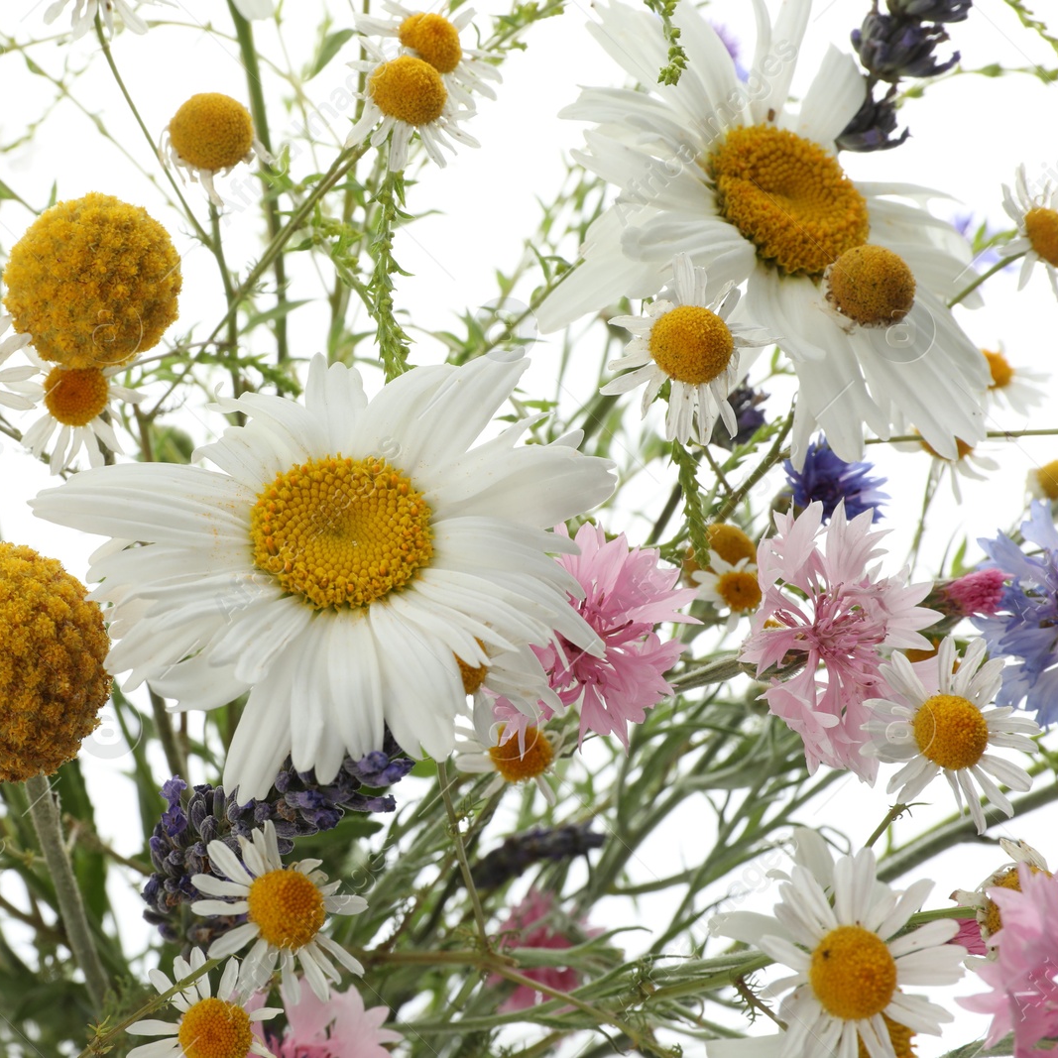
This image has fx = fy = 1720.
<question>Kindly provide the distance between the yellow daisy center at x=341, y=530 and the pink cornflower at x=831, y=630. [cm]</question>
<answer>About 6.6 centimetres</answer>
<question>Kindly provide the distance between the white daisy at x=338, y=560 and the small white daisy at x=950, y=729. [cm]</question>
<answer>About 8.0 centimetres</answer>
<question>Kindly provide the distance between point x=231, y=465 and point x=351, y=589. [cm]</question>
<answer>About 2.1 centimetres</answer>
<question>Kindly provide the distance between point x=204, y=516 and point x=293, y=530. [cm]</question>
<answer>About 1.1 centimetres</answer>
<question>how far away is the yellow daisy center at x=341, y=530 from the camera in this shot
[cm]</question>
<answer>About 20.9 centimetres</answer>
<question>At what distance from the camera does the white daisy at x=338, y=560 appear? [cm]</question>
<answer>About 20.6 centimetres</answer>
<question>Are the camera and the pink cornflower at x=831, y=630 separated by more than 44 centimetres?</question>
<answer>No</answer>
